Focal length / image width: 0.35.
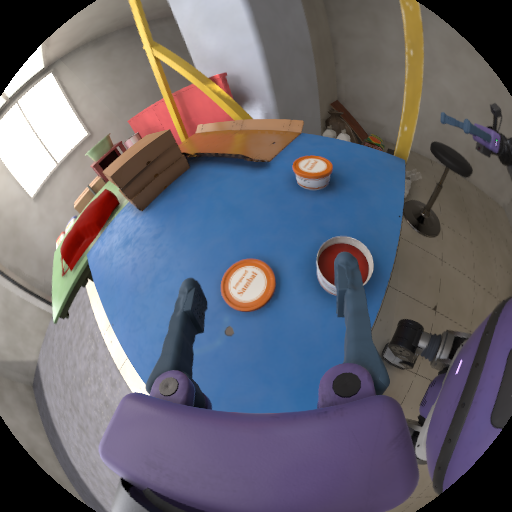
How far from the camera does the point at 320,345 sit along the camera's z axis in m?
0.238

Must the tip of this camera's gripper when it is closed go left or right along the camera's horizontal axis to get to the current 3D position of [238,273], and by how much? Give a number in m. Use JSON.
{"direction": "left", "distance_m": 0.039}

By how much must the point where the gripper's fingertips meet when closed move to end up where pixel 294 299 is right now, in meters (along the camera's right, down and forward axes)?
(0.055, 0.051, 0.151)

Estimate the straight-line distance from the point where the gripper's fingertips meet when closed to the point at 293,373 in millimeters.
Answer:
185

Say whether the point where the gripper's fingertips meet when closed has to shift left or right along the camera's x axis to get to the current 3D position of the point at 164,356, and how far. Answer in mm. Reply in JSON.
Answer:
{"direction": "left", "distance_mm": 52}

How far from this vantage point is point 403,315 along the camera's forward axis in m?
0.763

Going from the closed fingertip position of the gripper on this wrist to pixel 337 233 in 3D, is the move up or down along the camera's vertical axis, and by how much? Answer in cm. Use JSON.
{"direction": "up", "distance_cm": 6.3}

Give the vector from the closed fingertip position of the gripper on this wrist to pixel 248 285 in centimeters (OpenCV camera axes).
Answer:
(-2.0, 3.1, 17.4)

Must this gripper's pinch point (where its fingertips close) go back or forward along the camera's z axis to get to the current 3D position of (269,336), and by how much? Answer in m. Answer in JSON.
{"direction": "forward", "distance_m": 0.129}

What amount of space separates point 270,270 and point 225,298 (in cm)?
9.2

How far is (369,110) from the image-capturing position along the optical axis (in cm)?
147.0

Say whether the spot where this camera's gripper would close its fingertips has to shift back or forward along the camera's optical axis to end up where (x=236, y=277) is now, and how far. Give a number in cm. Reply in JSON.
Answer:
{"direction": "forward", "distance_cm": 18.8}

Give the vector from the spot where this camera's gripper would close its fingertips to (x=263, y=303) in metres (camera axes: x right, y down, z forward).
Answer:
(0.004, 0.057, 0.151)

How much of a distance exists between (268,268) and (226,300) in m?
0.091

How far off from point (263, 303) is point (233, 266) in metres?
0.092

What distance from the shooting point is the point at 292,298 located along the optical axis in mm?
287

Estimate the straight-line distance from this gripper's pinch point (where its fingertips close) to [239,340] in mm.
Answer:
182

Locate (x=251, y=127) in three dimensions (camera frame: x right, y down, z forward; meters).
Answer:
(-0.021, -0.591, 0.692)

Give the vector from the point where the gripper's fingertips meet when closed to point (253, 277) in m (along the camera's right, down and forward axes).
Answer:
(-0.012, 0.018, 0.180)

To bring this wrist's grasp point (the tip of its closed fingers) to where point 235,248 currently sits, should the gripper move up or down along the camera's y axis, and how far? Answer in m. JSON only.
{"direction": "up", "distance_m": 0.035}
